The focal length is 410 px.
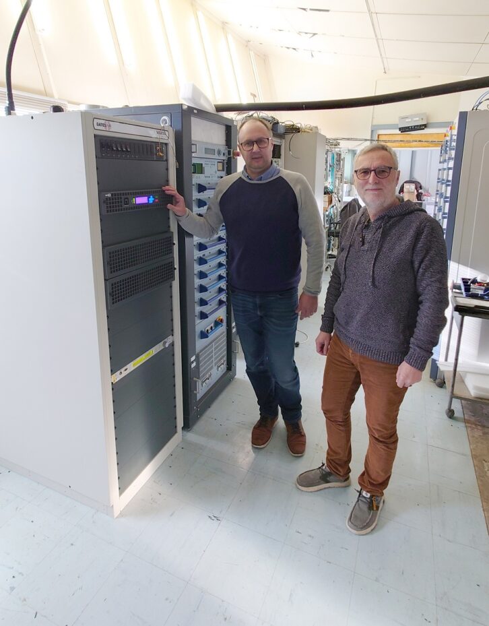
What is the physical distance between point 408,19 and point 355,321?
10.1 feet

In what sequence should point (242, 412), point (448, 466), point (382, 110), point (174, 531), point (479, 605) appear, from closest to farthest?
point (479, 605)
point (174, 531)
point (448, 466)
point (242, 412)
point (382, 110)

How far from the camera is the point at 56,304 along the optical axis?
1.61m

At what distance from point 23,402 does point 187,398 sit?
33.5 inches

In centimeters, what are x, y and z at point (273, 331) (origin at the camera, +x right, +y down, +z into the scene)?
(15, 9, 202)

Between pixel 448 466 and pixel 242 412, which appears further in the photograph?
pixel 242 412

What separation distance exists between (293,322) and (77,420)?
3.55ft

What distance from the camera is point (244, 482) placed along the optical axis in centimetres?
200

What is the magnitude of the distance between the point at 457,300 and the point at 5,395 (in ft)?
8.05

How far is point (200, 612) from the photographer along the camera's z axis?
140cm

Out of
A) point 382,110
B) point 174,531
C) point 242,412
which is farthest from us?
point 382,110

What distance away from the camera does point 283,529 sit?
173 centimetres

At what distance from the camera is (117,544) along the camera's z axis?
1.64m

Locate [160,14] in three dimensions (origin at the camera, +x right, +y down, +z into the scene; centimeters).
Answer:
(-92, -326, 443)

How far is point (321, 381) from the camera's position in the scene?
303 centimetres

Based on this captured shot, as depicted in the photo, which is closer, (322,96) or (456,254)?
(456,254)

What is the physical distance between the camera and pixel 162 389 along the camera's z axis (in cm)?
205

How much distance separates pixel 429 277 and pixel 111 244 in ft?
3.81

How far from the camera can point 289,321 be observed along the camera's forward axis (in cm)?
200

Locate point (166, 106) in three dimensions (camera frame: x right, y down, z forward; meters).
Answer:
(-0.37, -0.99, 1.94)

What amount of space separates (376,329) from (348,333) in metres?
0.14

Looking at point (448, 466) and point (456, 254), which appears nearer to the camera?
point (448, 466)

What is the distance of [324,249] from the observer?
196cm
